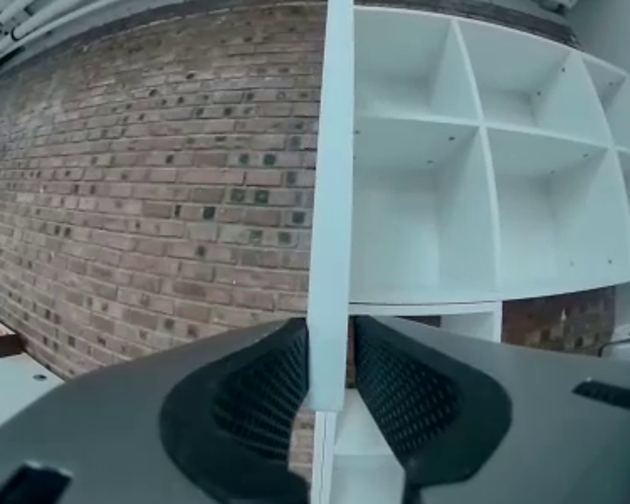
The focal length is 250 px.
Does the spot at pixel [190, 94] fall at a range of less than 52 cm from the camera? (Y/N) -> N
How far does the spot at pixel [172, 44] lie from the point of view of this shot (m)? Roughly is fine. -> 0.80 m
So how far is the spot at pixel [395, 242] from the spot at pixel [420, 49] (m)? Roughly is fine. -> 0.53 m
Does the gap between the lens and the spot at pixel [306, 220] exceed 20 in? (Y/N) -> Y
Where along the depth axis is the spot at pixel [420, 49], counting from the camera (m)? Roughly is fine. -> 0.51 m
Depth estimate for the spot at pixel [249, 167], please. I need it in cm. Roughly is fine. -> 73 cm
